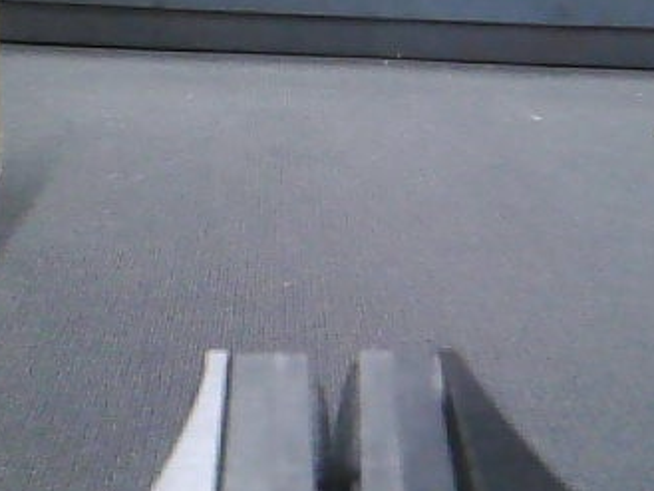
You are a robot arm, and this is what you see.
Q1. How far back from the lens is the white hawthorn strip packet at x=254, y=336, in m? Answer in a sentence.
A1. There isn't a white hawthorn strip packet in this view.

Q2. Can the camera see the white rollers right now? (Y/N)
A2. N

Q3. Is it the case that point x=647, y=96 is closer to the camera than point x=299, y=414? (Y/N)
A3. N

Q4. Quick one: depth of the belt at x=484, y=207, in m? Tell me briefly.
A4. Looks like 0.612 meters.

Q5. At what distance from the camera does point x=440, y=42 appear, in m? Answer in a sentence.
A5. It's roughly 0.947 meters from the lens.

